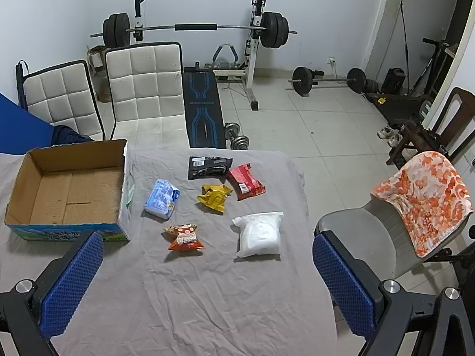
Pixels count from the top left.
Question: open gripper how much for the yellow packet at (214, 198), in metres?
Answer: roughly 0.065 metres

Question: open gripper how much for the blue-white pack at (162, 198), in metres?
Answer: roughly 0.070 metres

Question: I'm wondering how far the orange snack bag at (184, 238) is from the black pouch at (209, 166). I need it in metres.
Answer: roughly 0.240 metres

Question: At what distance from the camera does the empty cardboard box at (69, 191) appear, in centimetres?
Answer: roughly 65.8 centimetres

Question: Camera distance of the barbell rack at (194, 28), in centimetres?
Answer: roughly 177.1 centimetres

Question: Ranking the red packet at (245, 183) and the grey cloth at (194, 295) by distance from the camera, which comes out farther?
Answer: the red packet

